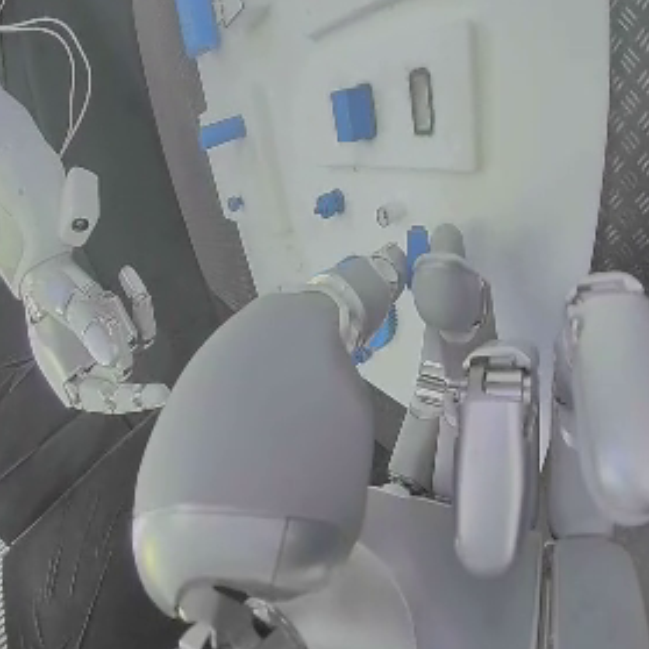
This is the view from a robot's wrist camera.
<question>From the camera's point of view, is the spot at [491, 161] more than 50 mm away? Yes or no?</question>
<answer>yes</answer>
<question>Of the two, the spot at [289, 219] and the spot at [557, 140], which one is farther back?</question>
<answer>the spot at [289, 219]</answer>
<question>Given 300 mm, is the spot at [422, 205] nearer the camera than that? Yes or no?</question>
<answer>yes</answer>
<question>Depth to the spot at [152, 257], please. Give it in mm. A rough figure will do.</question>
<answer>~1012 mm</answer>
